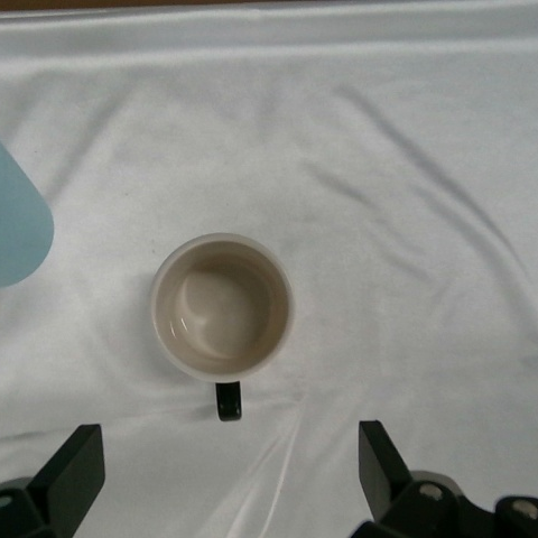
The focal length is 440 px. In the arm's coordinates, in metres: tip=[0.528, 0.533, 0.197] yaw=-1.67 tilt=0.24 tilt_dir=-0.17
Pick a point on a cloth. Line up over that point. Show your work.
Cloth: at (414, 150)
Going straight down, the gripper lands at: (240, 384)
Offset right in the picture ≈ 0.152 m
Offset up in the picture ≈ 0.188 m
Picture right, in the arm's axes = (cos(yaw), sin(yaw)) = (cos(-1.67), sin(-1.67)) = (-0.099, -0.995)
Picture up, in the arm's axes = (-sin(yaw), cos(yaw)) = (0.995, -0.099)
Move = offset right * picture right + offset up * picture up = 0.152 * (-0.099, -0.995) + 0.188 * (0.995, -0.099) = (0.172, -0.170) m
Target = tip + move = (0.528, 0.533) + (0.172, -0.170) = (0.700, 0.363) m
Length of the move = sqrt(0.172^2 + (-0.170)^2) = 0.242 m
Lined up before moving (within 0.02 m)? 0.242 >= 0.02, so no
